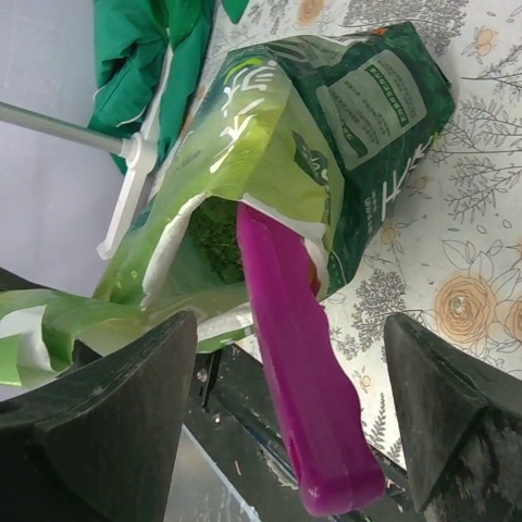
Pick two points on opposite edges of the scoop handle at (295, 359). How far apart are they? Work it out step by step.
Real size ≈ 2.3 cm
Opposite edges: (264, 370), (332, 348)
Size in the image = sqrt((332 - 264)^2 + (370 - 348)^2) = 71 px
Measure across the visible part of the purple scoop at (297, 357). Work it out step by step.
Real size ≈ 2.2 cm
Opposite edges: (264, 368), (330, 347)
Size in the image = sqrt((330 - 264)^2 + (368 - 347)^2) = 69 px
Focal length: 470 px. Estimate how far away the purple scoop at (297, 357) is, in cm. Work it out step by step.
Distance from the camera = focal length * real size / size in the image = 470 * 2.2 / 69 = 15.0 cm
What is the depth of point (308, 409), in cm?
13.3
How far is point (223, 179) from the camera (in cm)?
16.2
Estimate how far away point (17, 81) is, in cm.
68.0
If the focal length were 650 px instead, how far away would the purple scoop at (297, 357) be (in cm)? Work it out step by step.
Distance from the camera = focal length * real size / size in the image = 650 * 2.2 / 69 = 20.7 cm
